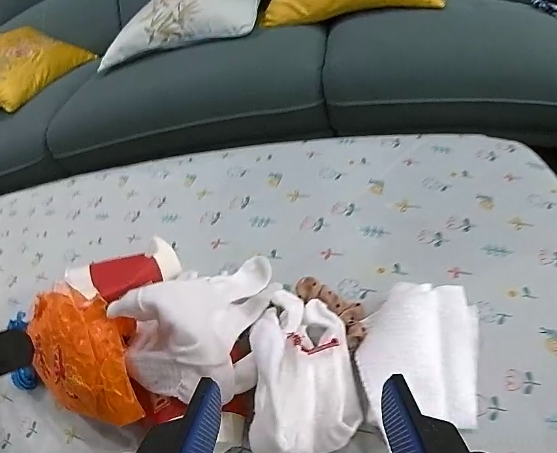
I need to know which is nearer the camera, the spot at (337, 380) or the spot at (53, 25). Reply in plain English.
It's the spot at (337, 380).
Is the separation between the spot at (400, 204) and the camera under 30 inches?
Yep.
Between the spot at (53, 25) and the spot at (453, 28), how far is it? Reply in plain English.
I'd say 54.9 inches.
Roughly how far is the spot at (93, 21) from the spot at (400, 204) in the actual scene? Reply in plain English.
Straight line: 55.6 inches.
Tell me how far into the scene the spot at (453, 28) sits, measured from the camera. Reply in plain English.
That's 27.9 inches.
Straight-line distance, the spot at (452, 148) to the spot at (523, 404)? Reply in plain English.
That's roughly 10.2 inches.
